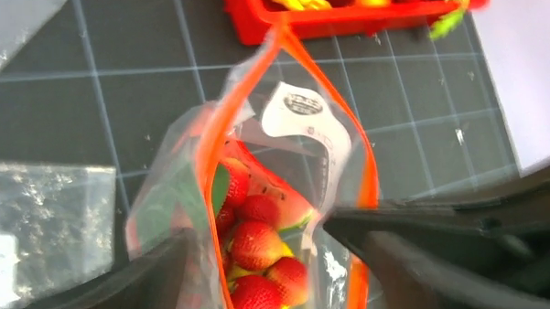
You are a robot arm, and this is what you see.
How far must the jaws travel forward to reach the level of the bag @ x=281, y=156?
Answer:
Something like 227 mm.
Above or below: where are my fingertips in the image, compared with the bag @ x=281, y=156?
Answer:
The fingertips appear below the bag @ x=281, y=156 in the image.
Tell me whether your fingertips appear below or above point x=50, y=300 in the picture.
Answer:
In the picture, the fingertips are above point x=50, y=300.
